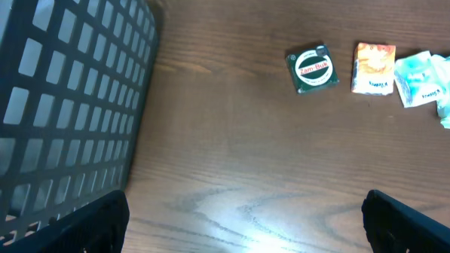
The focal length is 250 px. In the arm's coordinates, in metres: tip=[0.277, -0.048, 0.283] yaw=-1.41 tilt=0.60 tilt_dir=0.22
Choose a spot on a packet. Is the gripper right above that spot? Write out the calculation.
Packet: at (372, 80)
Where the gripper would land: (250, 167)
Gap right in the picture ≈ 0.182 m
Gap up in the picture ≈ 0.129 m
Picture right, in the arm's axes = (cos(yaw), sin(yaw)) = (cos(-1.41), sin(-1.41)) = (0.160, -0.987)
Picture up, in the arm's axes = (-sin(yaw), cos(yaw)) = (0.987, 0.160)
Move = gap right * picture right + gap up * picture up = 0.182 * (0.160, -0.987) + 0.129 * (0.987, 0.160) = (0.156, -0.159) m
Target = tip + move = (0.277, -0.048) + (0.156, -0.159) = (0.433, -0.207) m
Distance to move = sqrt(0.156^2 + (-0.159)^2) = 0.223 m
Lined up (within 0.02 m)? 0.223 >= 0.02, so no
